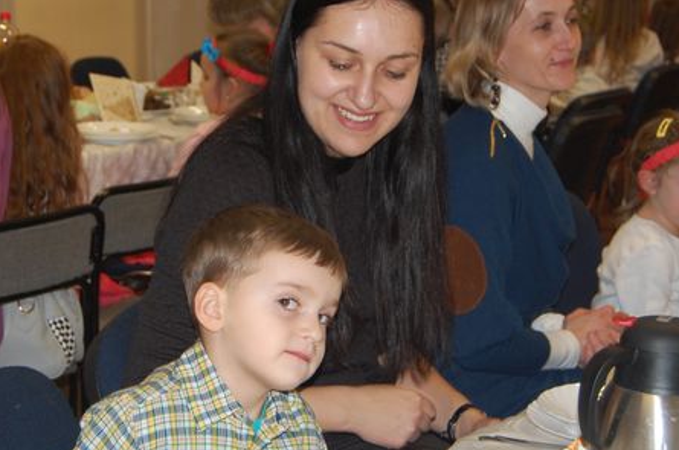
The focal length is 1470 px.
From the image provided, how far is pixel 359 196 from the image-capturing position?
7.56ft

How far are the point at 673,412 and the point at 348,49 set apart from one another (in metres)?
0.78

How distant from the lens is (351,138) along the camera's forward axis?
2.14 metres

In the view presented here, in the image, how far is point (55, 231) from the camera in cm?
333

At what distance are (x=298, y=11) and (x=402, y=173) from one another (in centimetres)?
32

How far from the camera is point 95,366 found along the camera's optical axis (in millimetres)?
2007

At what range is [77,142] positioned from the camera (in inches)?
154

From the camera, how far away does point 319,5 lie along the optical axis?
6.95 feet

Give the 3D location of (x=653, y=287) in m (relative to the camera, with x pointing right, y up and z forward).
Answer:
(0.72, -0.14, 3.38)

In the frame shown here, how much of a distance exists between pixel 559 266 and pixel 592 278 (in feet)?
1.34

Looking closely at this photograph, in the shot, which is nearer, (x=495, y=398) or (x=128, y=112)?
(x=495, y=398)

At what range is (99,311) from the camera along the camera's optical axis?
13.0ft

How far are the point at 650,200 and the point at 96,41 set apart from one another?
472 cm

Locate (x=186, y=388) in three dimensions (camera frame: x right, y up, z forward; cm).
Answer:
(-18, -19, 173)

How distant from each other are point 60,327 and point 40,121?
0.57 metres

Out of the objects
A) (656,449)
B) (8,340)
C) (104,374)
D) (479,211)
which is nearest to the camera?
(656,449)

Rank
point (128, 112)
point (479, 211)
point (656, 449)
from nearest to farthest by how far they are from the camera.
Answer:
point (656, 449) < point (479, 211) < point (128, 112)

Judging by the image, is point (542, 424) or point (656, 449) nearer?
point (656, 449)

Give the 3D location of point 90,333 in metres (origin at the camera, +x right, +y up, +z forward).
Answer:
(-0.63, -0.27, 3.67)

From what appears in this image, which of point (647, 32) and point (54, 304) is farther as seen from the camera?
point (647, 32)

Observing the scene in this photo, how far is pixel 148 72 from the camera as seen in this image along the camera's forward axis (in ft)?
26.2

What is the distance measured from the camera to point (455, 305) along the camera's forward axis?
2672mm

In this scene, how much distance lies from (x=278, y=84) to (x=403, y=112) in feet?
0.64
